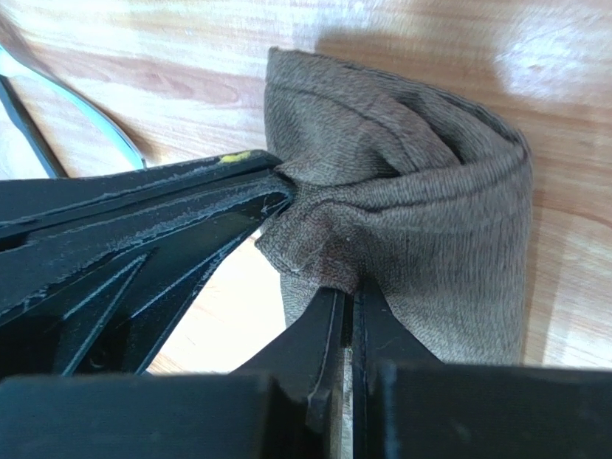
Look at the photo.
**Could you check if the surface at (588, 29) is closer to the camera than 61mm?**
no

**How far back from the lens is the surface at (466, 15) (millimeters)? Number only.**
113

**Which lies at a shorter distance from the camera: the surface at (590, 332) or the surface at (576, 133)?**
surface at (576, 133)

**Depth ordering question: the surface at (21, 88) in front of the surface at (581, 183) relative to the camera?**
no

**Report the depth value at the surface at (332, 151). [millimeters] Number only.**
124

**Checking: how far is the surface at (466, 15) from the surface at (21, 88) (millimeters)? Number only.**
295

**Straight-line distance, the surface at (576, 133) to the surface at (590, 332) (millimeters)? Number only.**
59

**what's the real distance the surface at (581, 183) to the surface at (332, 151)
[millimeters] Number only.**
63

